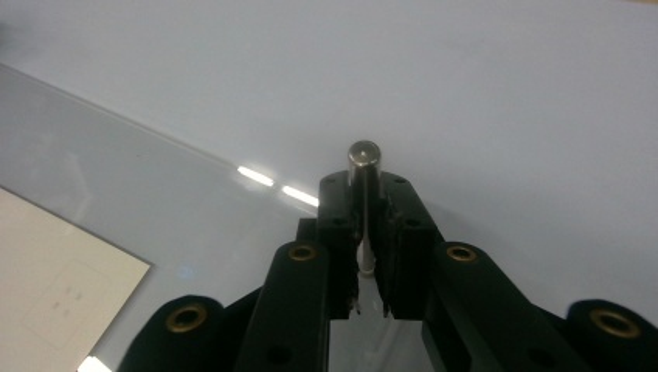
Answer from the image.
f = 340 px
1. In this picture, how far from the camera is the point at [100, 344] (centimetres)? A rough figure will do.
12 centimetres.
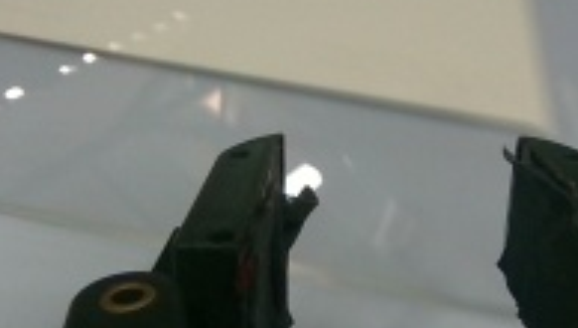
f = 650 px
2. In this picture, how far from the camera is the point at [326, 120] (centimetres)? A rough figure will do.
20 centimetres.
